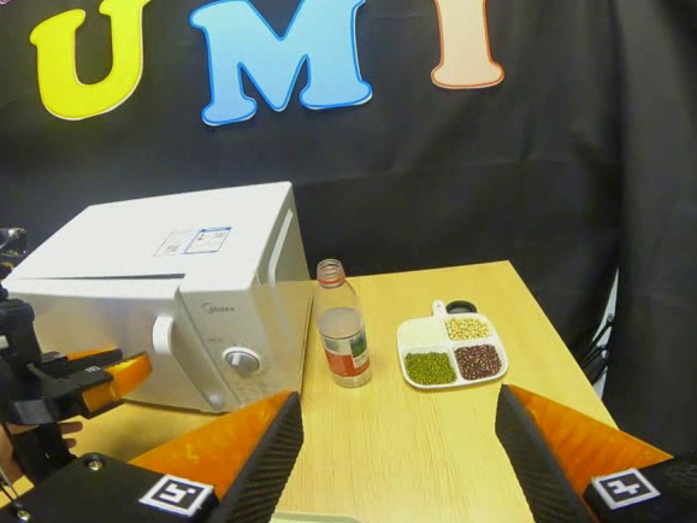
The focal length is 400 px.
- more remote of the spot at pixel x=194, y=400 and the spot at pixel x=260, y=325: The spot at pixel x=194, y=400
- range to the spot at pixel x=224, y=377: 44.4 centimeters
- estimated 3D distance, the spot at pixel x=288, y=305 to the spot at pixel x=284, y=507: 30.4 centimeters
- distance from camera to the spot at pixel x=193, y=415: 48.7 centimeters
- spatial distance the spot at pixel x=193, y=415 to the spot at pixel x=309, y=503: 22.3 centimeters
